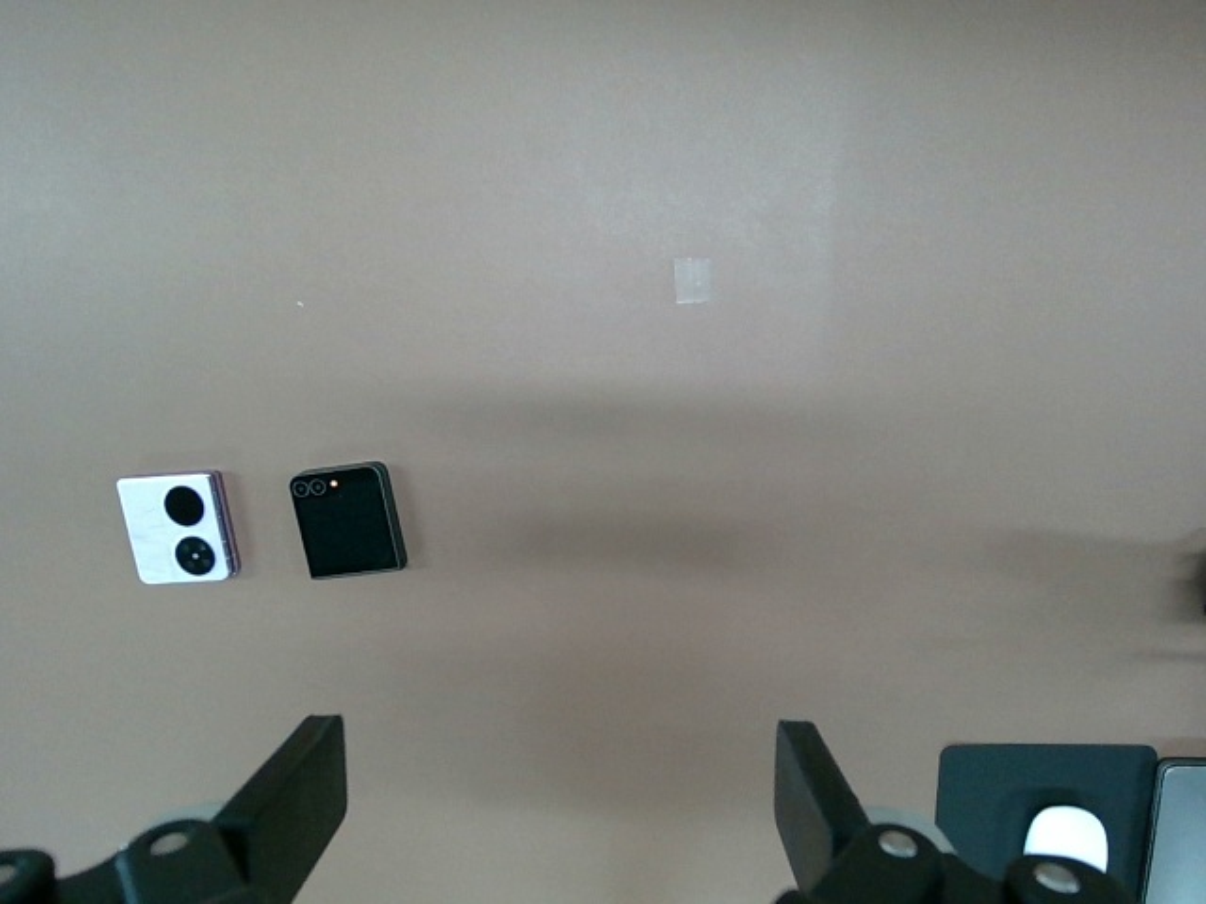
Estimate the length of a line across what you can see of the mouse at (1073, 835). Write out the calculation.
Actual size ≈ 5.9 cm
Endpoints: (1028, 825), (1107, 843)
Size in the image = √((1107 - 1028)² + (843 - 825)²) = 81 px
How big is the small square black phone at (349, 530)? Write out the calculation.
Actual size ≈ 8.2 cm
Endpoints: (336, 468), (359, 573)
Size in the image = √((359 - 336)² + (573 - 468)²) = 107 px
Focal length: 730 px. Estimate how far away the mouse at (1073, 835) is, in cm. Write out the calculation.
Depth = focal length · actual size / size in the image = 730 · 5.9 / 81 = 53.2 cm
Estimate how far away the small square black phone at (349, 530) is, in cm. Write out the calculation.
Depth = focal length · actual size / size in the image = 730 · 8.2 / 107 = 55.9 cm
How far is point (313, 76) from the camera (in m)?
0.482
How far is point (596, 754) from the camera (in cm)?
58.5
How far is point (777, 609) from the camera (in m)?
0.546
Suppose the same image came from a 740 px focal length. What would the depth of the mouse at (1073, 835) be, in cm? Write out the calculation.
Depth = focal length · actual size / size in the image = 740 · 5.9 / 81 = 53.9 cm
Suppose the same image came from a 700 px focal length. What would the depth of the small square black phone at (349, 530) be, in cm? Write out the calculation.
Depth = focal length · actual size / size in the image = 700 · 8.2 / 107 = 53.6 cm
